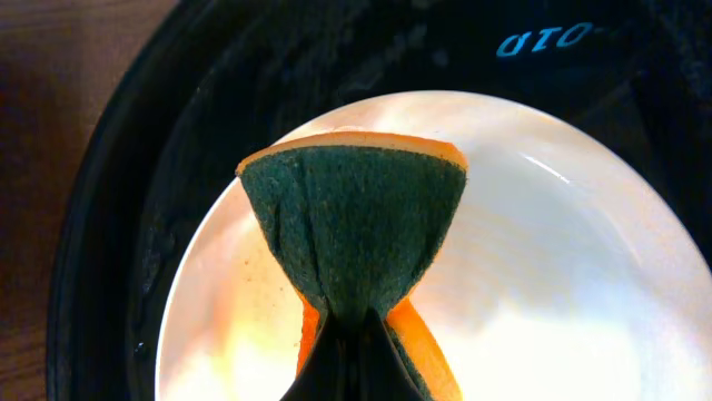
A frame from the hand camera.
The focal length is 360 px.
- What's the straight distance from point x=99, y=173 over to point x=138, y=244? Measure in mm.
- Roughly 31 millimeters
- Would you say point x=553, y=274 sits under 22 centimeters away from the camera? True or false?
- True
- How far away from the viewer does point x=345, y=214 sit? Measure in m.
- Roughly 0.085 meters
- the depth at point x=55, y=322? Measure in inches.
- Roughly 5.0 inches
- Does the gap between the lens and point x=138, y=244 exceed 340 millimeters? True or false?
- False
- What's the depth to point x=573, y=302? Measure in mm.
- Roughly 140 millimeters
